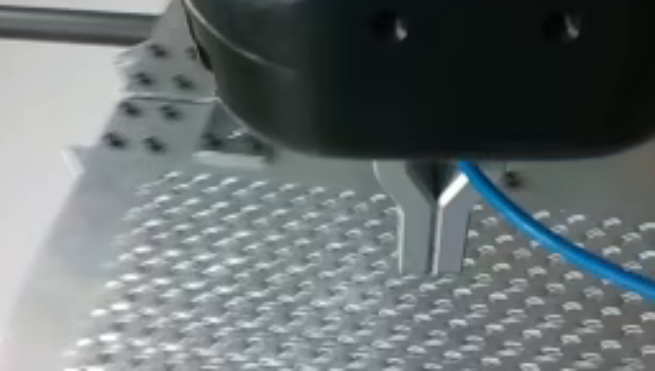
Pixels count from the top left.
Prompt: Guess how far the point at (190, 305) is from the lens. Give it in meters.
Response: About 0.456 meters

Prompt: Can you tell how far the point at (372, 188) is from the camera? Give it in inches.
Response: About 19.3 inches

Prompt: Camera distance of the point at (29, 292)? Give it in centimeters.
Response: About 48.0 centimeters

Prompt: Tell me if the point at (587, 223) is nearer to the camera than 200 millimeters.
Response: No

